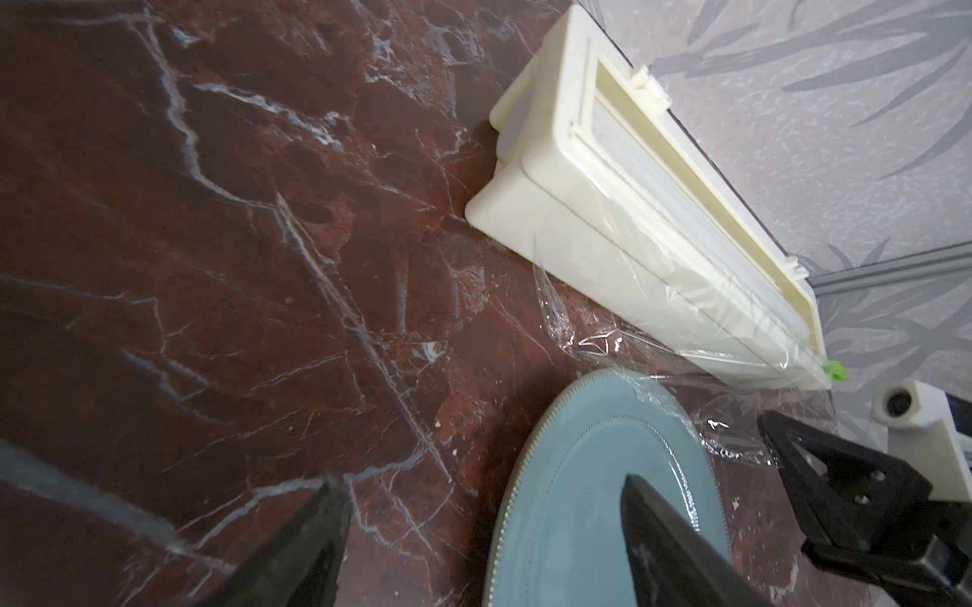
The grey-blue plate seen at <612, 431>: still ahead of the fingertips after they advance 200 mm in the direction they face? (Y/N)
N
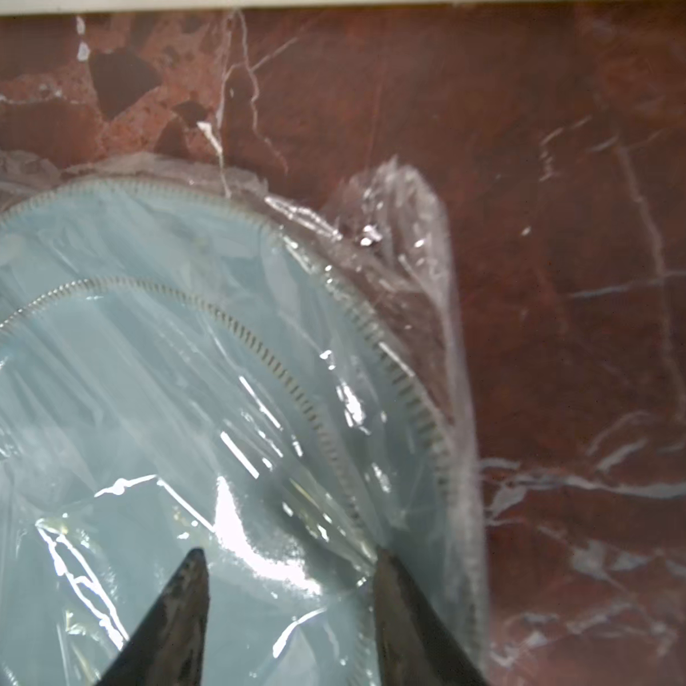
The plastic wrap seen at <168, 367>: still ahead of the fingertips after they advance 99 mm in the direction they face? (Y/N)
N
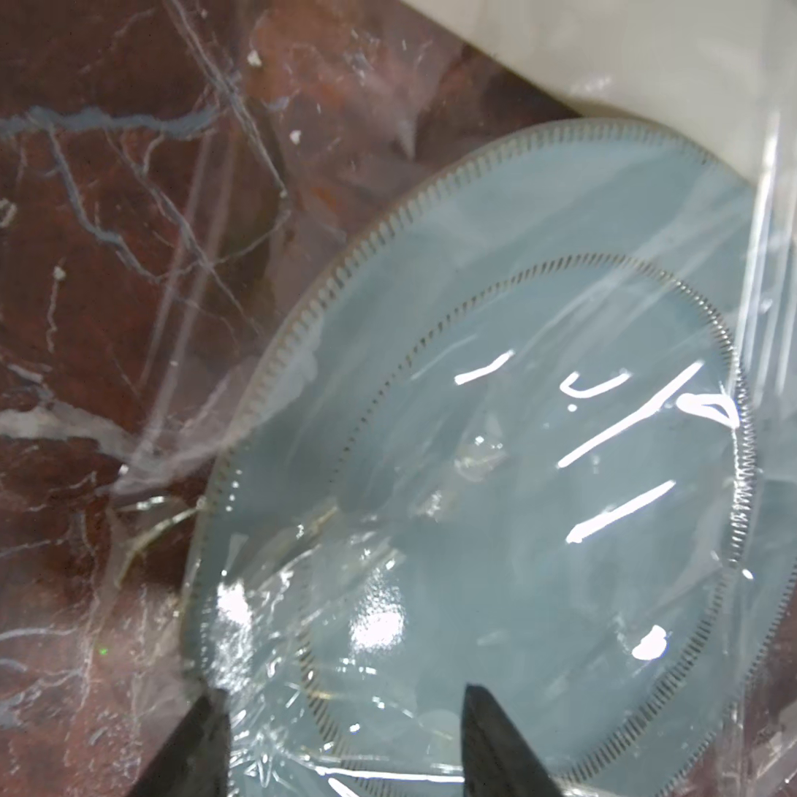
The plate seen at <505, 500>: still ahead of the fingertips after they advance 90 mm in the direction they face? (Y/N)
N
